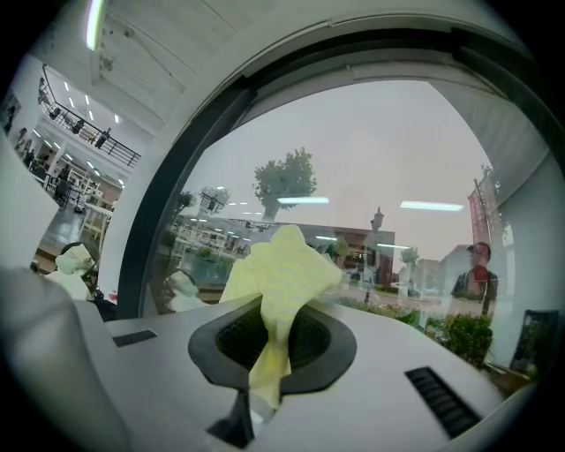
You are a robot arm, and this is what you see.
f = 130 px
Prompt: Can you tell me which is farther away, point (x=236, y=113) or point (x=173, y=139)?
Response: Point (x=173, y=139)

Prompt: Give the depth of point (x=181, y=154) relative to the camera.
Response: 57.4 cm

Prompt: What's the range from the camera to point (x=163, y=178)?
Response: 52.1 cm

Prompt: What's the camera depth reading for point (x=196, y=129)?
Response: 60.9 cm

Prompt: Depth reading at point (x=187, y=137)?
Response: 57.9 cm

Prompt: From this vantage point, how far off is point (x=174, y=161)?
Response: 55.1 cm

Prompt: Point (x=187, y=137) and point (x=163, y=178): distance?
Response: 27.9 cm

